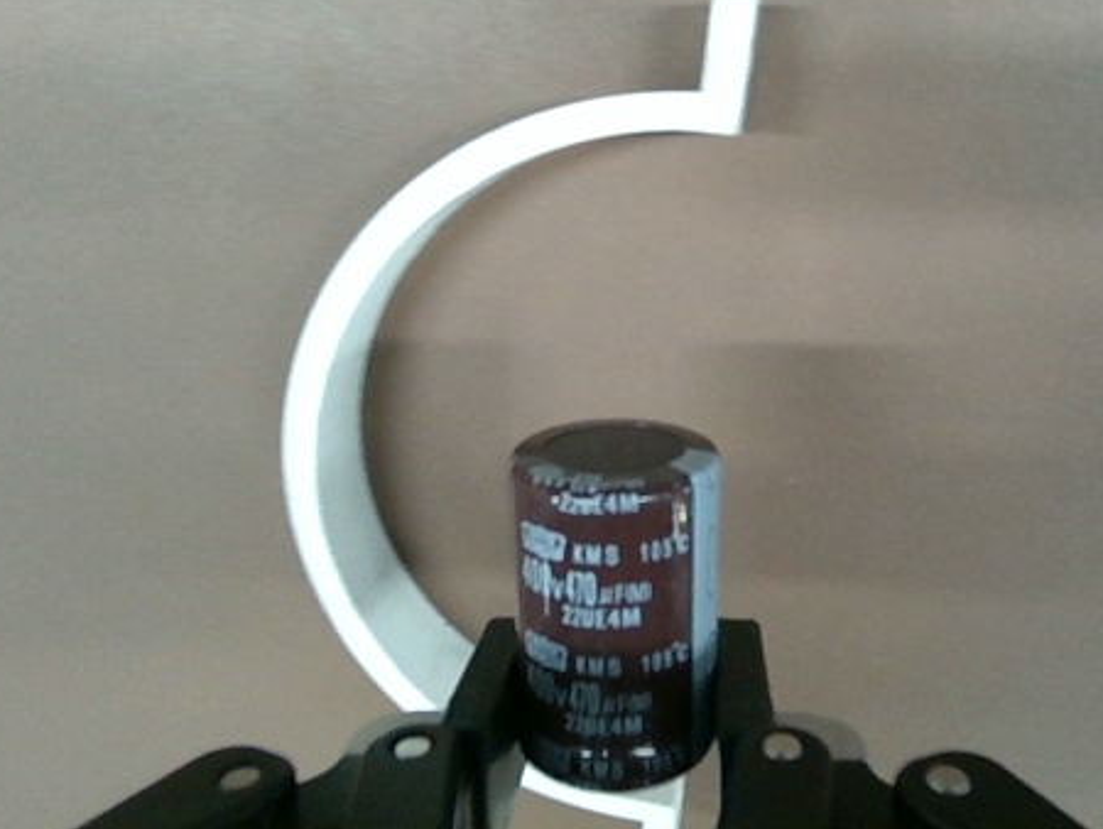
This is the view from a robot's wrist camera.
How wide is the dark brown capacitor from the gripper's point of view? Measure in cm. 2.7 centimetres
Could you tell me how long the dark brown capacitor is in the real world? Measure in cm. 5.0 centimetres
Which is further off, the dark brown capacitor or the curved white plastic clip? The curved white plastic clip
